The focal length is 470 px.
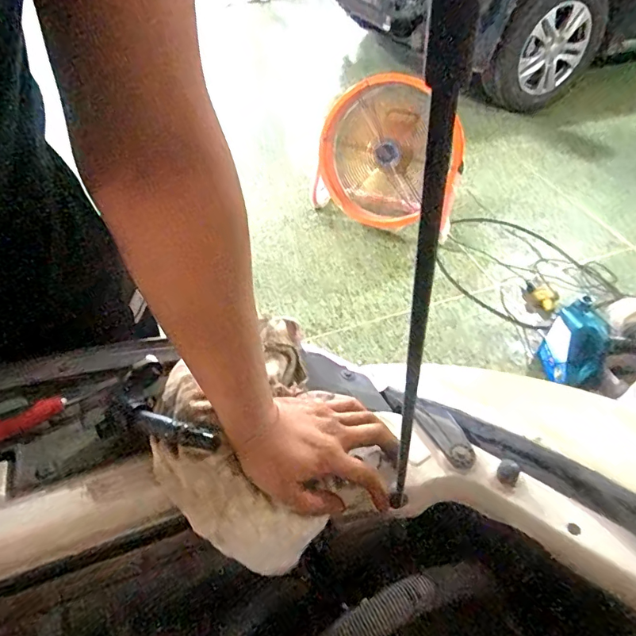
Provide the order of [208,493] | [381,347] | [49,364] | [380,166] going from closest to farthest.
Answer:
[208,493], [49,364], [381,347], [380,166]

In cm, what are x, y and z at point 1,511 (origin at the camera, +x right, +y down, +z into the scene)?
(-30.3, 18.5, 44.9)

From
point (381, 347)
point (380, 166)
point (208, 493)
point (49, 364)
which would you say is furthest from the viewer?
point (380, 166)

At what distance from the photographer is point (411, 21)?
2.16 m

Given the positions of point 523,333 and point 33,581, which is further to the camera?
point 523,333

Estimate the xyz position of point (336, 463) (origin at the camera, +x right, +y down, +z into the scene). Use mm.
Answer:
(17, 135, 437)

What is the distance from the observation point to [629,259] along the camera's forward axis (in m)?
1.78

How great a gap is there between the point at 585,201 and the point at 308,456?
6.698 feet

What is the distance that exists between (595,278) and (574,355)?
1.796ft

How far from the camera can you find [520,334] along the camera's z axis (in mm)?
1527

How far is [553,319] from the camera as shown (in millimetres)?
1527

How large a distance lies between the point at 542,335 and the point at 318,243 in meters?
0.85

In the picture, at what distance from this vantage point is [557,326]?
1.52 metres

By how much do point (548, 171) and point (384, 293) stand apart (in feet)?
3.38

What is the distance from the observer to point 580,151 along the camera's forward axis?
2.36 m

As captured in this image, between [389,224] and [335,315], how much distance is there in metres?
0.49

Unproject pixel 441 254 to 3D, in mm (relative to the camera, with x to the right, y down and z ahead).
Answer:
(468, -242, 1784)

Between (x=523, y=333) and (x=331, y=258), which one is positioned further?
(x=331, y=258)

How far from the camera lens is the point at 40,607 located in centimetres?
46.3

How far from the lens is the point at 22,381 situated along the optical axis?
54.4 cm

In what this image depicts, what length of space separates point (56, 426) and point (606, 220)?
2080 mm

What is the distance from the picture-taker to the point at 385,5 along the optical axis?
7.414 ft
